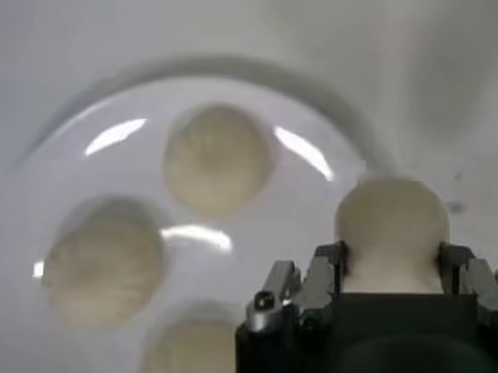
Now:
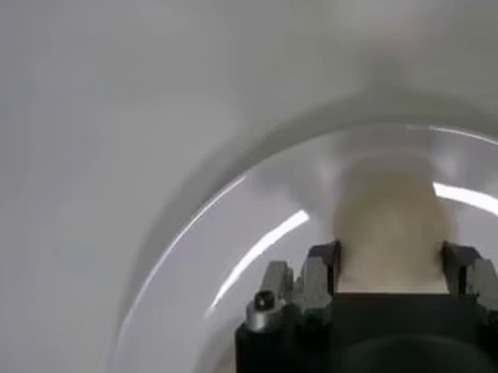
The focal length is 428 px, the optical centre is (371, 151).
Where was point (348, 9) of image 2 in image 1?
[212, 35]
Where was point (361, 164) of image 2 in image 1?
[190, 133]
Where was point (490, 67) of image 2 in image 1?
[296, 95]
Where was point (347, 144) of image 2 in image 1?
[183, 118]
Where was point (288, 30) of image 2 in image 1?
[169, 38]
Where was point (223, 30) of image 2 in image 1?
[125, 27]
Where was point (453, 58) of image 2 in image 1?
[273, 83]
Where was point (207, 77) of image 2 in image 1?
[106, 54]
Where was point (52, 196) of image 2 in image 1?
out of view
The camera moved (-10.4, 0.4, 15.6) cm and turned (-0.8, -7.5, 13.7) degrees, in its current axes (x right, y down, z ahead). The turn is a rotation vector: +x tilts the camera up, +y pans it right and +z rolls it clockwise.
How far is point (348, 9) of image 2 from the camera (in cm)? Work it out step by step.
In image 1: (212, 35)
Lens distortion: small
With the camera's turn undone = (212, 35) rotated by (0.8, 7.5, -13.7) degrees = (250, 67)
Shift in x = 250 - 348 = -98 px
Pixels from centre = 250 - 371 = -121 px
Depth = (focal length * move right - pixels from centre * move ahead) / shift = (428 * (-10.4) - (-121) * 15.6) / (-98) = (-4451.2 - (-1887.6)) / (-98) = -2563.6 / (-98) = 26.2 cm
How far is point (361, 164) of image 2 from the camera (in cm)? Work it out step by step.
In image 1: (190, 133)
Lens distortion: small
With the camera's turn undone = (190, 133) rotated by (0.8, 7.5, -13.7) degrees = (253, 163)
Shift in x = 253 - 361 = -108 px
Pixels from centre = 253 - 371 = -118 px
Depth = (focal length * move right - pixels from centre * move ahead) / shift = (428 * (-10.4) - (-118) * 15.6) / (-108) = (-4451.2 - (-1840.8)) / (-108) = -2610.4 / (-108) = 24.2 cm
